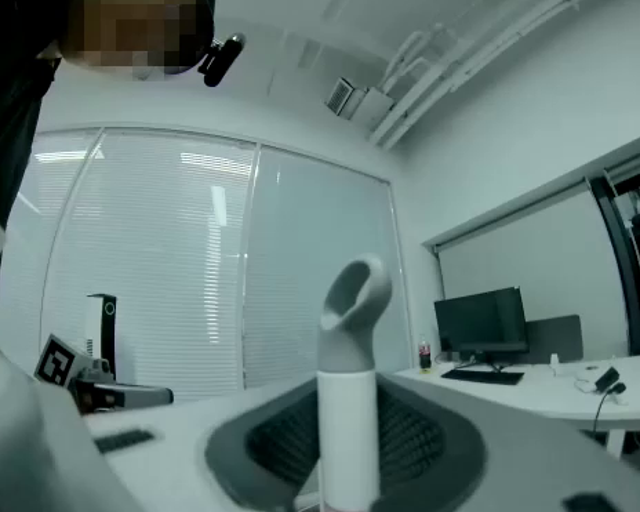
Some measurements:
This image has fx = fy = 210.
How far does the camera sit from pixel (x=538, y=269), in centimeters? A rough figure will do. 86 cm
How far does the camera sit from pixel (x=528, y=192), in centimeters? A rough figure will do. 87 cm
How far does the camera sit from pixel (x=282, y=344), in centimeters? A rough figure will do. 108 cm
